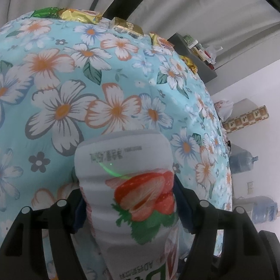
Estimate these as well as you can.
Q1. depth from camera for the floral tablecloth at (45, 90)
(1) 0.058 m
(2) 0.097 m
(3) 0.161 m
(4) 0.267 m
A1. (2)

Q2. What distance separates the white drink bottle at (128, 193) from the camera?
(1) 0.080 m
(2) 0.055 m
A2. (2)

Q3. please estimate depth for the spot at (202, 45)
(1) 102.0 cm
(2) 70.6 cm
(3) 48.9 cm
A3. (1)

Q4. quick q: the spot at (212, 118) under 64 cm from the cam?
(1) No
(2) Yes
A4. (2)

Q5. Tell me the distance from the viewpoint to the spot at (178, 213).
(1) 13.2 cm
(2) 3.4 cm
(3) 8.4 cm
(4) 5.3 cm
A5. (3)

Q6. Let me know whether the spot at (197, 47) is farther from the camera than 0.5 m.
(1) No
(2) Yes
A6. (2)

